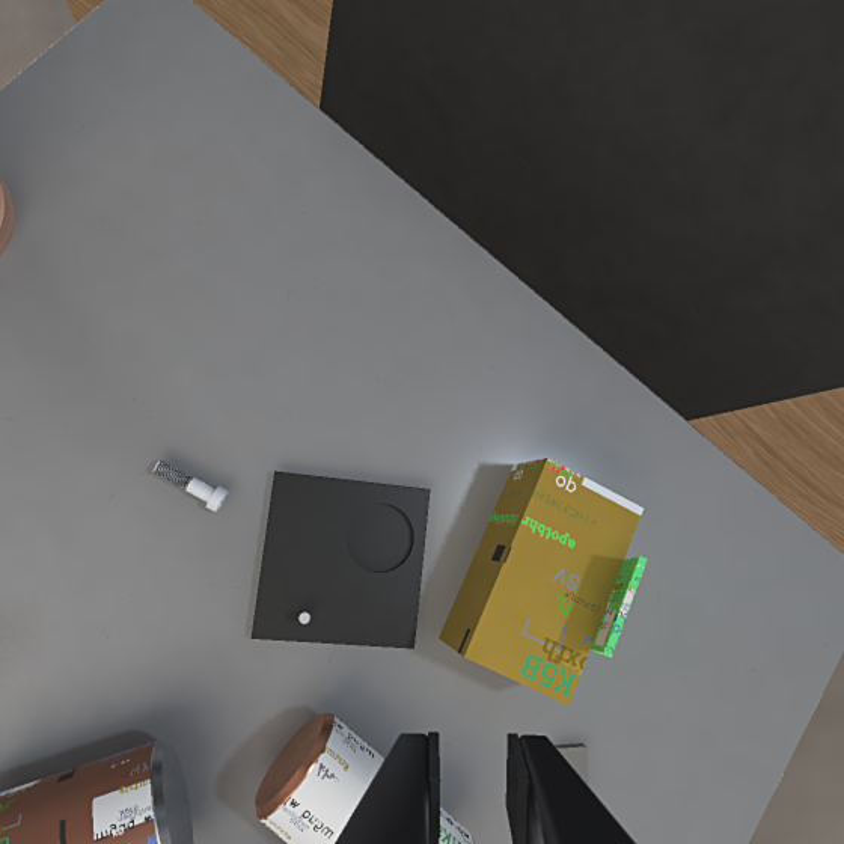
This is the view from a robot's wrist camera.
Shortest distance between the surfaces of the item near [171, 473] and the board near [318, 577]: 1.1 inches
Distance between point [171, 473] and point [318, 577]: 4.5 inches
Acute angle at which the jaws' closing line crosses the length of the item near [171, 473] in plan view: 28°
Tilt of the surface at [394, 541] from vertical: 90°
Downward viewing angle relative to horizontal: 74°
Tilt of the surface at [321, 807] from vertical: 89°
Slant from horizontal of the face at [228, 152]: 0°
